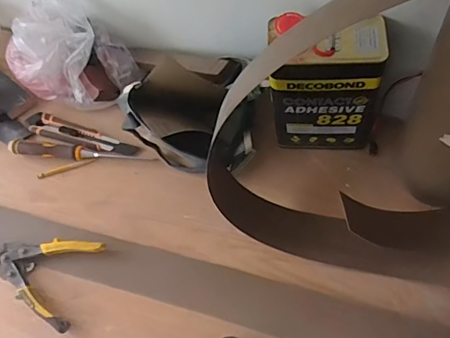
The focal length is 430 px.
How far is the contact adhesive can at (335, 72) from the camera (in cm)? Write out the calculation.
Edge pixels: (294, 12), (294, 148)
Actual size across the line of sight ≈ 22.1 cm
Size in pixels = 148 - 12 = 136 px
Depth = focal length * actual size / size in pixels = 430 * 22.1 / 136 = 69.9 cm
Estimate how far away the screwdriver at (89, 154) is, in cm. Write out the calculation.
Edge pixels: (7, 144), (154, 160)
Actual size across the line of sight ≈ 27.8 cm
Size in pixels = sqrt((154 - 7)^2 + (160 - 144)^2) = 148 px
Depth = focal length * actual size / size in pixels = 430 * 27.8 / 148 = 80.8 cm
